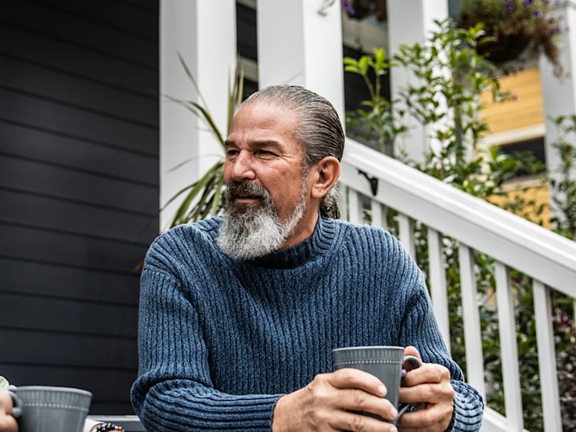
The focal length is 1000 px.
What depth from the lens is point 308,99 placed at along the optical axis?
2022 millimetres

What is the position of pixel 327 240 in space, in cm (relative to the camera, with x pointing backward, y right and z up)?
(-192, 7, -5)

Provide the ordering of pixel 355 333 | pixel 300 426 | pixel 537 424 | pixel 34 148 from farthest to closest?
1. pixel 34 148
2. pixel 537 424
3. pixel 355 333
4. pixel 300 426

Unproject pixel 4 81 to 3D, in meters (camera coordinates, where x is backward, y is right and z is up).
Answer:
(-4.71, -1.36, 0.65)

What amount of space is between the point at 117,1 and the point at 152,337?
3.99 metres

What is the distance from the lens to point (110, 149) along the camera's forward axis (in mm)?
5215

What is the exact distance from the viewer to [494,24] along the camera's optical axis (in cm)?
502

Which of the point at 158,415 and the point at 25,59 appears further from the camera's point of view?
the point at 25,59

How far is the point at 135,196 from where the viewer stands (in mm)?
5336

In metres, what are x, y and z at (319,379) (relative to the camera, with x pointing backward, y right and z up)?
(-1.40, 0.04, -0.23)

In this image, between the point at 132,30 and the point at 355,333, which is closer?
the point at 355,333

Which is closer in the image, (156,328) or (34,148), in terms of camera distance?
(156,328)

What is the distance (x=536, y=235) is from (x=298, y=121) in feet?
3.25

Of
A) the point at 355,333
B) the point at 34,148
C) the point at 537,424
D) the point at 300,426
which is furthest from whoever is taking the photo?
the point at 34,148

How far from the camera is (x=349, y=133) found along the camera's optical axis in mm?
4155

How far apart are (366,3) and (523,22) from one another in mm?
772

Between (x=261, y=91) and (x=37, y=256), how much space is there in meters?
2.96

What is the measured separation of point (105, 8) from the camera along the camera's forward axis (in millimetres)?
5284

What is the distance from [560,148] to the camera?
206 inches

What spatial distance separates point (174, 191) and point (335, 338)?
1.61 meters

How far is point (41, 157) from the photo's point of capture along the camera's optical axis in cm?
483

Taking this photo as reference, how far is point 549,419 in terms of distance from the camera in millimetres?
2649

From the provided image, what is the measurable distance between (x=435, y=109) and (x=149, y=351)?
2.53 metres
